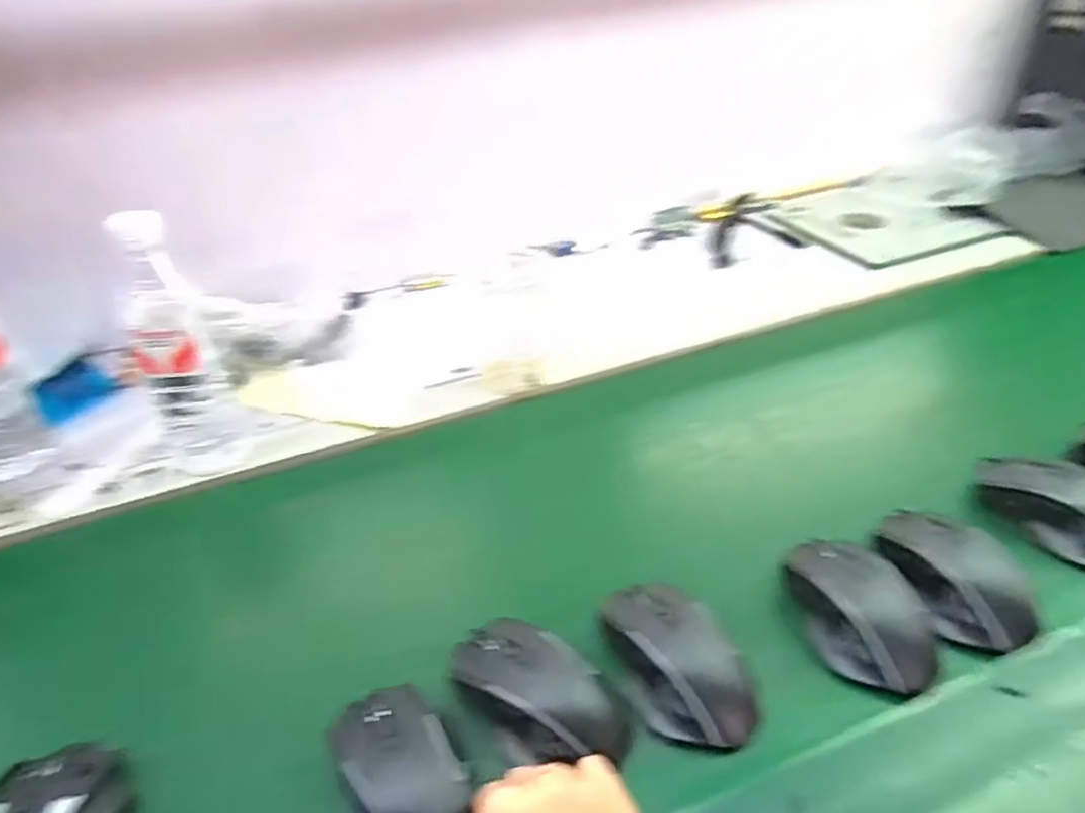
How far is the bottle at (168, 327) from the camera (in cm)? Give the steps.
Opposite edges: (118, 212), (219, 473)
Actual size ≈ 22.8 cm
Apparent size = √((219 - 118)² + (473 - 212)²) = 280 px
Focal length ≈ 760 px
Depth = focal length × actual size / apparent size = 760 × 22.8 / 280 = 61.9 cm
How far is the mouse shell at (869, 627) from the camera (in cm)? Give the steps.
Opposite edges: (832, 540), (896, 694)
Actual size ≈ 10.9 cm
Apparent size = √((896 - 832)² + (694 - 540)²) = 167 px
Depth = focal length × actual size / apparent size = 760 × 10.9 / 167 = 49.6 cm
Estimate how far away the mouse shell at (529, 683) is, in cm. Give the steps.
Opposite edges: (485, 623), (620, 765)
Actual size ≈ 11.9 cm
Apparent size = √((620 - 485)² + (765 - 623)²) = 196 px
Depth = focal length × actual size / apparent size = 760 × 11.9 / 196 = 46.1 cm
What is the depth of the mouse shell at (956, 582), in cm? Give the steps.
Opposite edges: (902, 510), (1009, 653)
Actual size ≈ 12.1 cm
Apparent size = √((1009 - 902)² + (653 - 510)²) = 179 px
Depth = focal length × actual size / apparent size = 760 × 12.1 / 179 = 51.4 cm
